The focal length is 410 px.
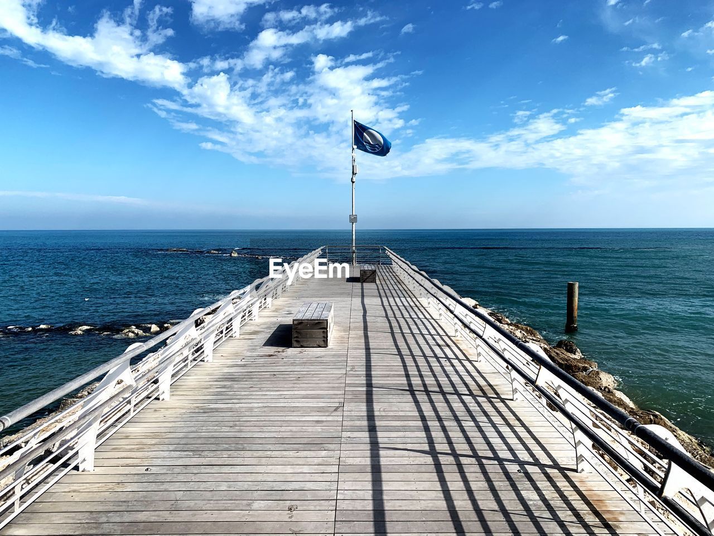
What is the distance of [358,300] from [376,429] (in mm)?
8643

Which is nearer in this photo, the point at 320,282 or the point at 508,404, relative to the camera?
the point at 508,404

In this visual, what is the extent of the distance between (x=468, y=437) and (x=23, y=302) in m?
33.4

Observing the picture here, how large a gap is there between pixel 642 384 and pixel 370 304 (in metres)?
9.01

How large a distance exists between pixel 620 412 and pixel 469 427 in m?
2.33

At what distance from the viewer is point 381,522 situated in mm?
3186

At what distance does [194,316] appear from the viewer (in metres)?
6.57

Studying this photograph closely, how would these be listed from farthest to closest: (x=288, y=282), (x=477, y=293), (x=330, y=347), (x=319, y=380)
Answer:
(x=477, y=293), (x=288, y=282), (x=330, y=347), (x=319, y=380)

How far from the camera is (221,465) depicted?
13.0 ft

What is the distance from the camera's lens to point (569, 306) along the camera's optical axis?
2019cm

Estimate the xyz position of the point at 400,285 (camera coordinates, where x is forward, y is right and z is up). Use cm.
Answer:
(1688, 179, -73)

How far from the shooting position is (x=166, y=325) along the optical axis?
19.8 metres

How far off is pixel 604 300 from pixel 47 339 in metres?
32.6

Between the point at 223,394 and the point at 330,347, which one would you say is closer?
the point at 223,394

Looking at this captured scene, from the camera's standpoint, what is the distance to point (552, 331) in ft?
66.2

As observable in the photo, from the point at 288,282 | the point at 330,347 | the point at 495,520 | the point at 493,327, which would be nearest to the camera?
the point at 495,520

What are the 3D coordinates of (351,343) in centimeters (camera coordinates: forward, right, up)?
(834, -12, -154)

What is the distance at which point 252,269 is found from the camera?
4822cm

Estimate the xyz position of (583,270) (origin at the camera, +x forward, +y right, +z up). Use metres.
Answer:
(46.78, 26.08, -0.29)

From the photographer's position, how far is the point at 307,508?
3.32 meters

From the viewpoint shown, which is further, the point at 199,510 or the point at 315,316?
the point at 315,316

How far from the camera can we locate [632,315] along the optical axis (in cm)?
2298

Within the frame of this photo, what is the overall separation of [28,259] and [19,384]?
66687 millimetres
